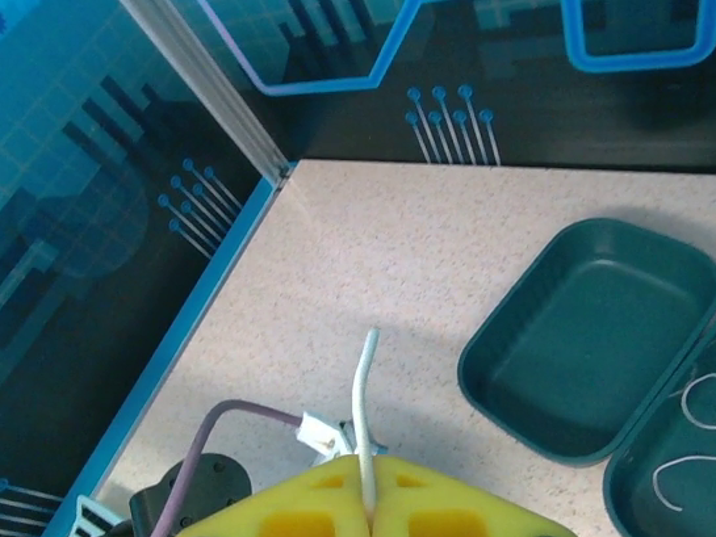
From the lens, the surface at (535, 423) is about 50.4 cm away.
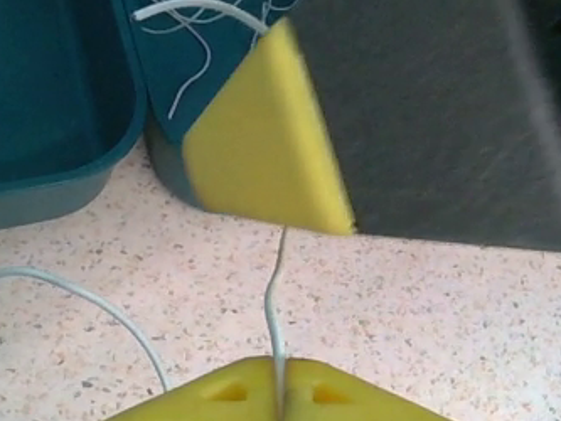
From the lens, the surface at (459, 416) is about 36.3 cm away.
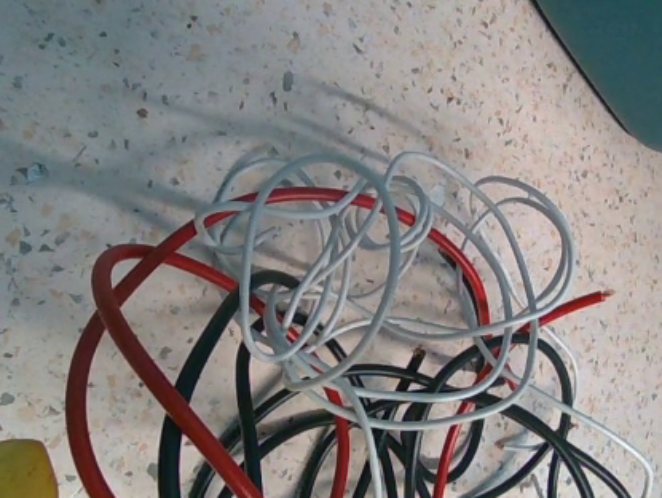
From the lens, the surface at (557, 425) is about 24.4 cm away.
